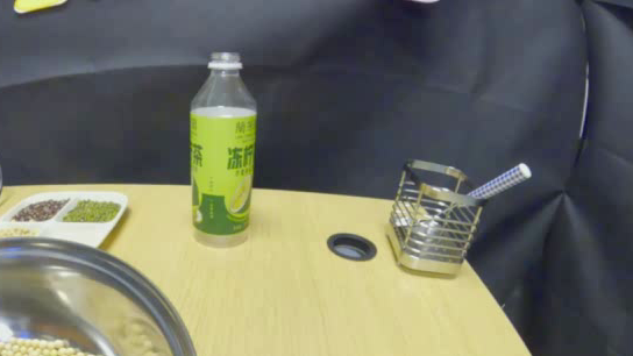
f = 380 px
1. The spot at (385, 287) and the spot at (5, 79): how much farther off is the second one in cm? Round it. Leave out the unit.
15
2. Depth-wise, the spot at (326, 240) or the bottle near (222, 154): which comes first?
bottle near (222, 154)
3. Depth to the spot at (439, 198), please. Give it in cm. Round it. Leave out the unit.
35
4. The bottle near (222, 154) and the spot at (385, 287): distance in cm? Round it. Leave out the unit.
21
